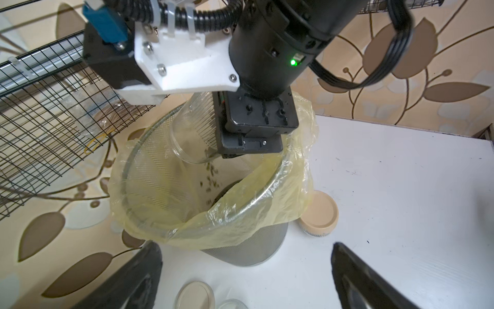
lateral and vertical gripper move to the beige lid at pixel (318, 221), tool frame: 14.1 cm right, then 17.5 cm down
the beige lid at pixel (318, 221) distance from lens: 33.9 cm
